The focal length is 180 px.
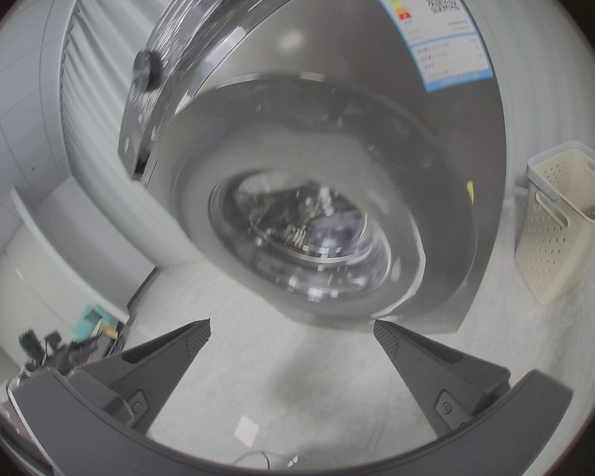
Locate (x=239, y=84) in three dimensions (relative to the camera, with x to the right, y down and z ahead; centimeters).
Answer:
(-5.2, -14.3, 12.3)

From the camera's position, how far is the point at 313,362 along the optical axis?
0.558m

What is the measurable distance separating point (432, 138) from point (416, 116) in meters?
0.024

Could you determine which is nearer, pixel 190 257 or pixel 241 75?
pixel 241 75

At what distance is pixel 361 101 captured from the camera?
0.375ft

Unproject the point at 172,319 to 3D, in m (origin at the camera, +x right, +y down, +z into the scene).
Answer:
(-1.152, 0.777, 1.324)

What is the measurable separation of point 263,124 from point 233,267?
1.131ft

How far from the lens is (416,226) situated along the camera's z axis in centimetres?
18.9

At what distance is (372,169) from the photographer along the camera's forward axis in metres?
0.162

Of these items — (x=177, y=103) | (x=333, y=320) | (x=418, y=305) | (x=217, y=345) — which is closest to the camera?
(x=177, y=103)

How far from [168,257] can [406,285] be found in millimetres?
2951

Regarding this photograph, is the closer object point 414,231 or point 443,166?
point 443,166

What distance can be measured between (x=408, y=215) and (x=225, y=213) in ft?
0.972

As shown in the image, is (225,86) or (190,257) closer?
(225,86)

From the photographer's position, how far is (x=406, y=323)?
377 mm

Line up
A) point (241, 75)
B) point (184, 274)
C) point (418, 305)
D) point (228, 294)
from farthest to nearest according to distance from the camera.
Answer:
point (184, 274), point (228, 294), point (418, 305), point (241, 75)

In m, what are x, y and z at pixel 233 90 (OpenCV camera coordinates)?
(-0.060, -0.142, 0.130)

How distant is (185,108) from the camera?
0.150 metres

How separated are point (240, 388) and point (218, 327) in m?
0.444

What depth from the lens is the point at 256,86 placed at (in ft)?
0.407

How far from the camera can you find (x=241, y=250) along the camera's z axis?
382mm

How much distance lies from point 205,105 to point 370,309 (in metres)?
0.461

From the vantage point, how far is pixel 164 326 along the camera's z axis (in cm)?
131.0
